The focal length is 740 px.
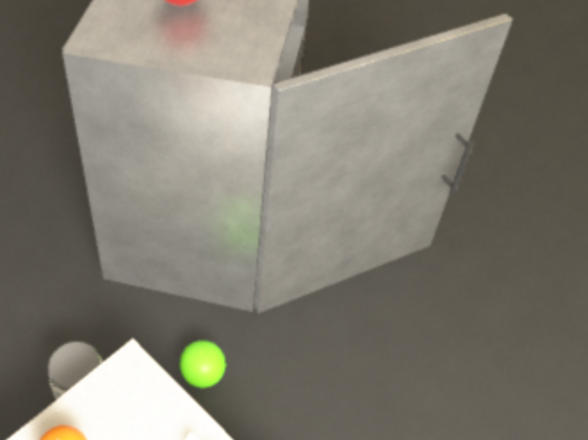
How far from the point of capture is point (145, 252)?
1.218 meters

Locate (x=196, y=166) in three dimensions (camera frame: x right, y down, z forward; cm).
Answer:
(-13.6, -7.5, 103.2)

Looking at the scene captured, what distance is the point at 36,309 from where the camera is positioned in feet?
4.114

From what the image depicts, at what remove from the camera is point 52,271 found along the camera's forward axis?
1.304 m

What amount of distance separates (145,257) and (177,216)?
141mm

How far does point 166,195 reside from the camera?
109.3 cm

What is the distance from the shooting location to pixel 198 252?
3.902 ft

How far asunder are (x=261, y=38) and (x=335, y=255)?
446mm

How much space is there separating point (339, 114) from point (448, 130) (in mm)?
236

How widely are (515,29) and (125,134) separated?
1212mm

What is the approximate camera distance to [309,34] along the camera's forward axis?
179.8cm

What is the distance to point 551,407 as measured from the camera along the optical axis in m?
1.243

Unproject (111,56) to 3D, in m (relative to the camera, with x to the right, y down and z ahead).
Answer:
(-0.232, -0.209, 0.913)

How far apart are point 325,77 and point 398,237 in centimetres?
48.2

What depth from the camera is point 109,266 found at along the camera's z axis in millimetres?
1272

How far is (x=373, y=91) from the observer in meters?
0.990

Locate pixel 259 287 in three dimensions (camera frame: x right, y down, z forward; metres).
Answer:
(-0.058, 0.111, 1.235)
